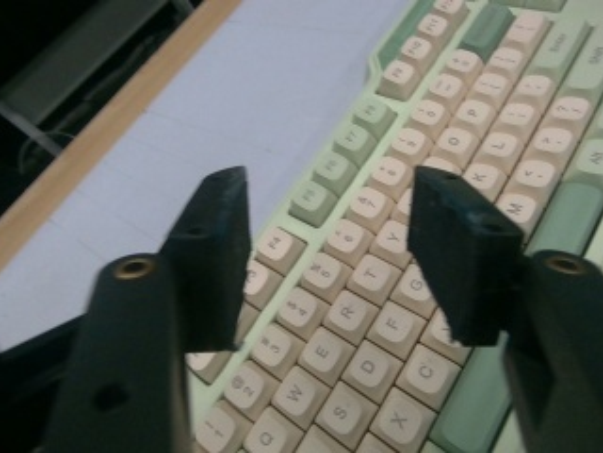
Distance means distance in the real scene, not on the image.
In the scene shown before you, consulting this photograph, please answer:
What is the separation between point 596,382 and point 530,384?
21mm

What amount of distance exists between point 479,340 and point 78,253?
28.9 cm

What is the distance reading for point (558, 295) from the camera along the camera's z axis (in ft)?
0.225

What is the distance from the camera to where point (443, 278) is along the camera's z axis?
0.311ft

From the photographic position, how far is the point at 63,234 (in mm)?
313

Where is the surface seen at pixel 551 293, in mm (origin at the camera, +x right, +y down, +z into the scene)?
(43, 12, 69)

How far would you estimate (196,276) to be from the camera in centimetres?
8.3

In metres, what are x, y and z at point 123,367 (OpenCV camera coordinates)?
(-0.025, 0.019, 0.057)

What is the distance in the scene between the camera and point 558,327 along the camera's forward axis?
0.206 feet

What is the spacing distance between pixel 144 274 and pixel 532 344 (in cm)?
7.3

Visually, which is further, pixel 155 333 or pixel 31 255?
pixel 31 255

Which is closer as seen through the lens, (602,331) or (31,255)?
(602,331)

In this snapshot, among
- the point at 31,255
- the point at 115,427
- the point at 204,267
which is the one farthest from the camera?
the point at 31,255

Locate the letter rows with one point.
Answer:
[353, 312]

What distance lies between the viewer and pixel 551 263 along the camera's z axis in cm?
7.8

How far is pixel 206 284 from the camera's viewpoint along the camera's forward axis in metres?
0.084

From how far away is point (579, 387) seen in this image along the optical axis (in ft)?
0.179
